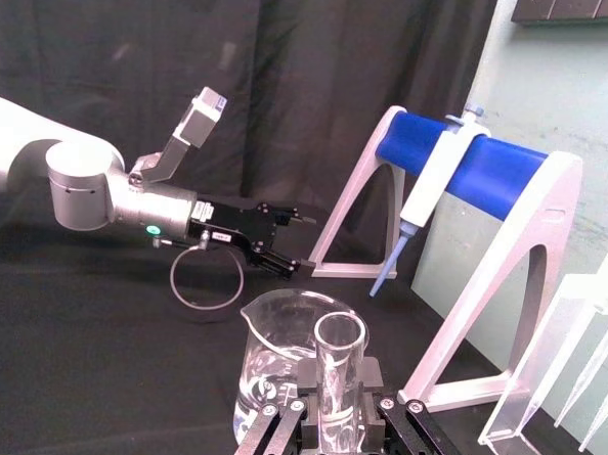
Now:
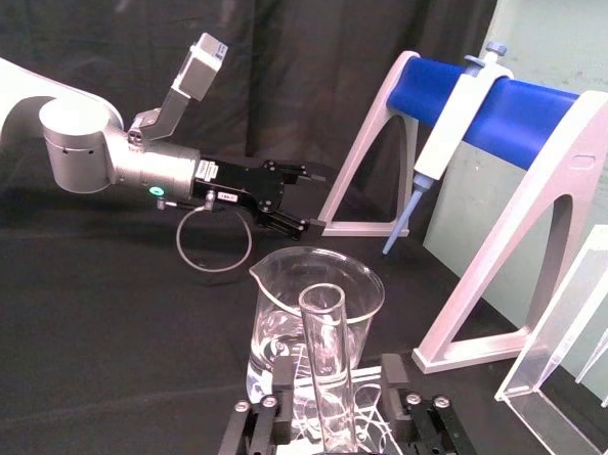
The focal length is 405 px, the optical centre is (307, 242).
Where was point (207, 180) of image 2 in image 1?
[202, 220]
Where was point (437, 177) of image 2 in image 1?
[421, 224]
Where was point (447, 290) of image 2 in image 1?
[432, 332]
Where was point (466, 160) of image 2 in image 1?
[453, 205]
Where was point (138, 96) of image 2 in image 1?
[140, 139]
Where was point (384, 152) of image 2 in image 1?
[374, 196]
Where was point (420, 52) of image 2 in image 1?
[407, 107]
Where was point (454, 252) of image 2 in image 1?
[440, 294]
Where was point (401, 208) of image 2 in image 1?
[389, 251]
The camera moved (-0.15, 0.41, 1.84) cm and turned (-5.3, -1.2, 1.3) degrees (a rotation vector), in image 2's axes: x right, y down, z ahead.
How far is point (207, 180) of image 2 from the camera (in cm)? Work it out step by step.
Match in image 1: (202, 220)
Lens distortion: small
Without the rotation = (202, 220) rotated by (5.3, 1.2, -1.3) degrees = (209, 185)
Shift in y = 185 - 180 = 5 px, too small to triangulate
Depth: about 42.9 cm
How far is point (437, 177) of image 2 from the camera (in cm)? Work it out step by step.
Match in image 1: (421, 224)
Lens distortion: small
Without the rotation = (421, 224) rotated by (5.3, 1.2, -1.3) degrees = (430, 183)
Shift in x = 430 - 437 = -7 px, too small to triangulate
Depth: about 42.1 cm
